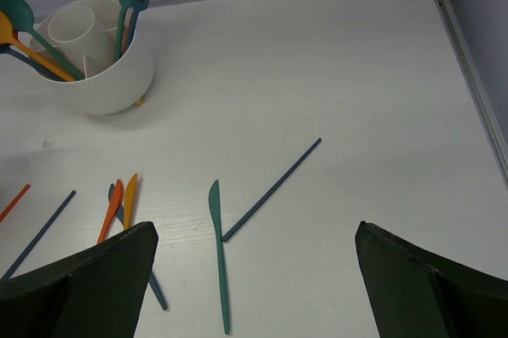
[request] I need the approach-axis distance from the fingertips to the dark blue stick at 272,190.
A) 355 mm
B) 650 mm
C) 1189 mm
D) 194 mm
[reply] D
[request] left or right of the gripper, the white cup at 75,31?
A) right
B) left
[reply] B
[request] is the dark blue stick at 272,190 on the gripper's right side
A) Yes
B) No
[reply] A
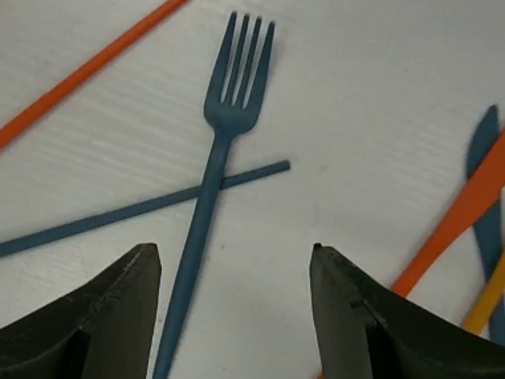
[request] I need the approach-axis distance from the fingertips to the dark blue fork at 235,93.
A) 52 mm
B) 87 mm
[reply] B
[request] left or right of the gripper, the blue stick at 44,237?
A) right
B) left
[reply] B
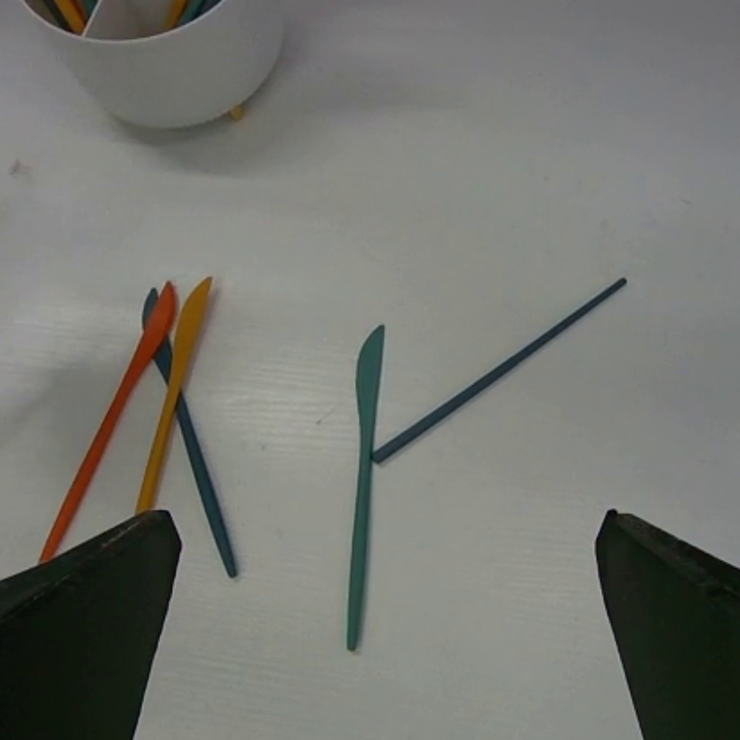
[request] I need the approach-axis distance from the fingertips to the dark blue stick at 509,363.
A) 356 mm
B) 222 mm
[reply] B
[request] left or right of the gripper, the dark blue stick at 509,363?
A) right
B) left
[reply] A
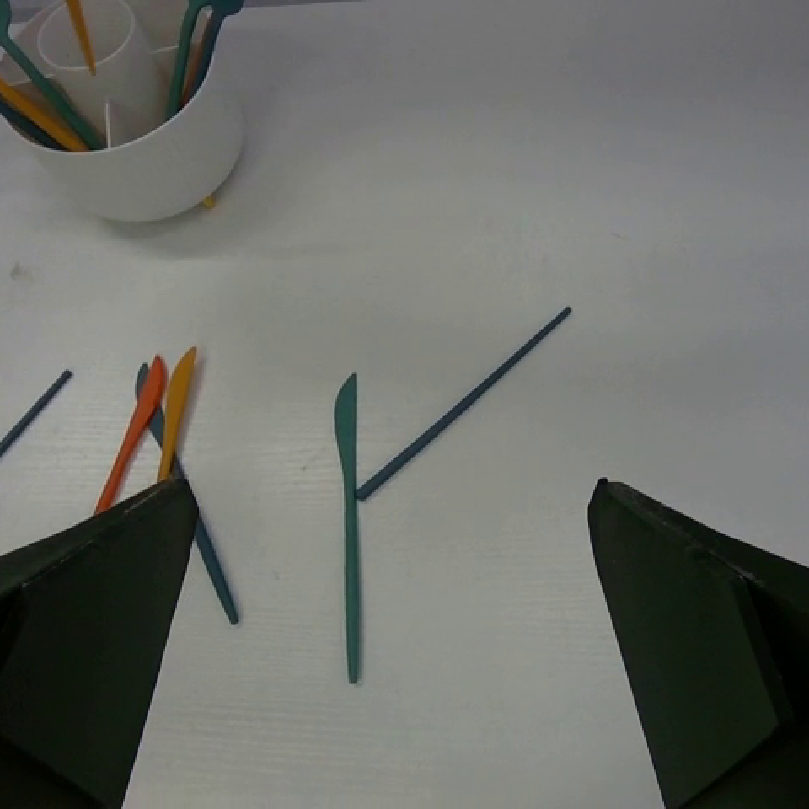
[request] I need the approach-axis distance from the fingertips to the white cup at 128,80.
A) 196 mm
B) 594 mm
C) 341 mm
[reply] C
[request] left or right of the gripper, the white cup at 128,80?
A) left
B) right
[reply] A
